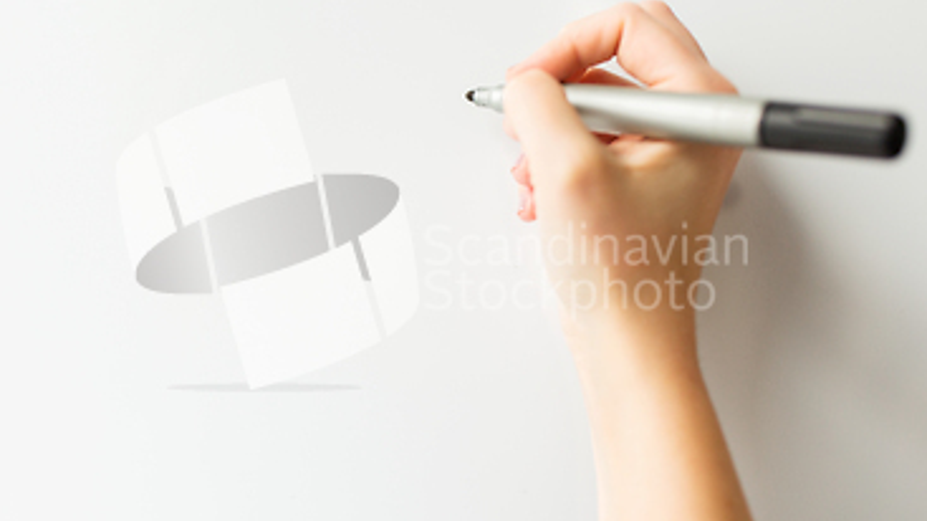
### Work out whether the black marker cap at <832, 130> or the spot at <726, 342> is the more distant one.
the spot at <726, 342>

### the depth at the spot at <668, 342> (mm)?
318 mm

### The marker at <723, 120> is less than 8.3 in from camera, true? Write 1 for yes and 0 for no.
0

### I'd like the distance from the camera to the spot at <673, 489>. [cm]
30 cm

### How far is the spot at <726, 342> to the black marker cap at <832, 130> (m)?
0.13 m

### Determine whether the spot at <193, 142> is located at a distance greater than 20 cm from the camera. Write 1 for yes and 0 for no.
1

